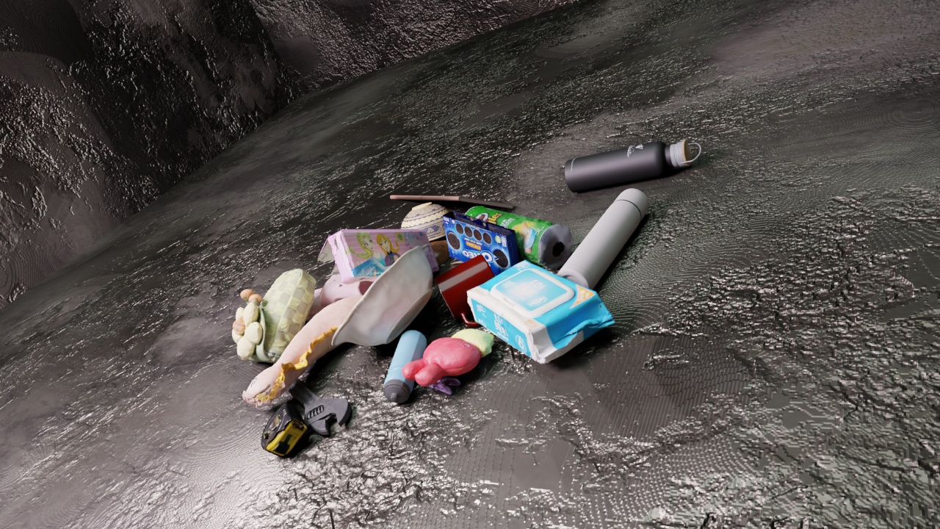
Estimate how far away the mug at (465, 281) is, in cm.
101.9
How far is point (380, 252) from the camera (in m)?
1.085
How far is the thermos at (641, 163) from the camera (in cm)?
116.7
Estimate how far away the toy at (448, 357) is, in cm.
91.0
